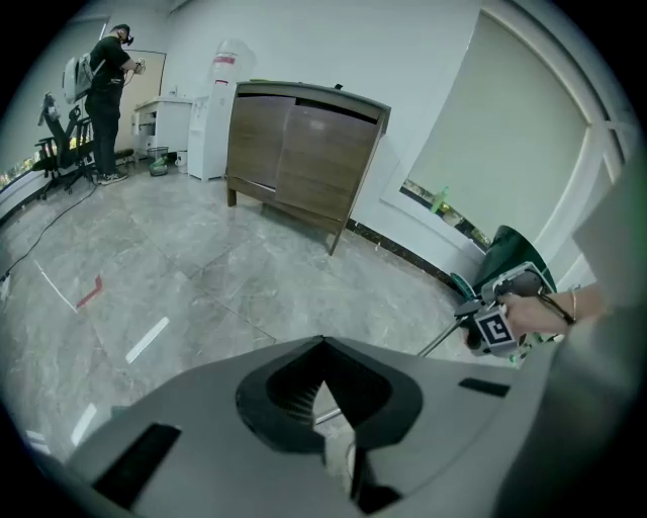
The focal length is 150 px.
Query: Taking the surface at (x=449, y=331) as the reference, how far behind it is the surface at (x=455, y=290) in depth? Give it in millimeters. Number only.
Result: 931
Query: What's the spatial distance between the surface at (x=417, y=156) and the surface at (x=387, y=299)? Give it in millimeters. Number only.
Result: 963
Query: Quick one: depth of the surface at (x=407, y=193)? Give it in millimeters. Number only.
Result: 1092
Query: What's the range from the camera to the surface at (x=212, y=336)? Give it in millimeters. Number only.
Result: 384
